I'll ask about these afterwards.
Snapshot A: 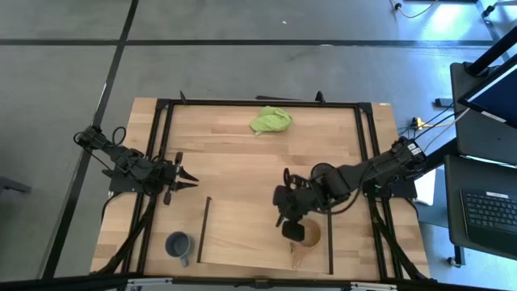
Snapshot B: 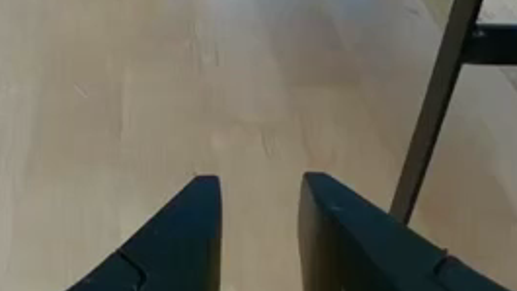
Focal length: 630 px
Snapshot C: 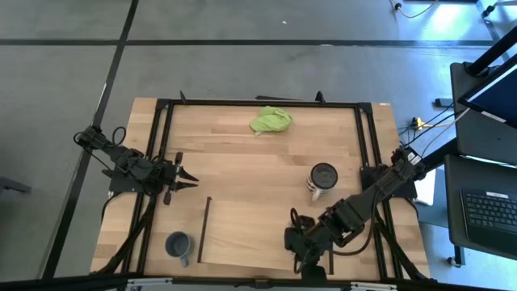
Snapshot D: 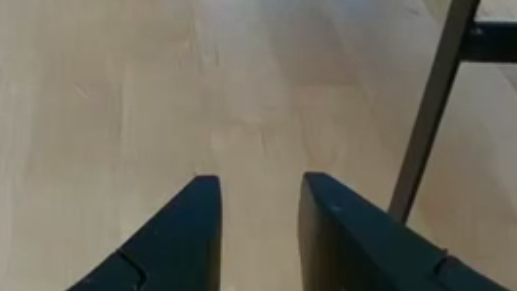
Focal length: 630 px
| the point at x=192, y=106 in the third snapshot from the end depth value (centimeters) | 35.8 |
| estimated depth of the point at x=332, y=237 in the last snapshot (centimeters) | 8.5 |
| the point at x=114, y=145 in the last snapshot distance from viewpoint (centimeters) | 32.7 |
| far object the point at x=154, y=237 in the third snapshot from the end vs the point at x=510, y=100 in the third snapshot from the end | point at x=510, y=100 in the third snapshot from the end |
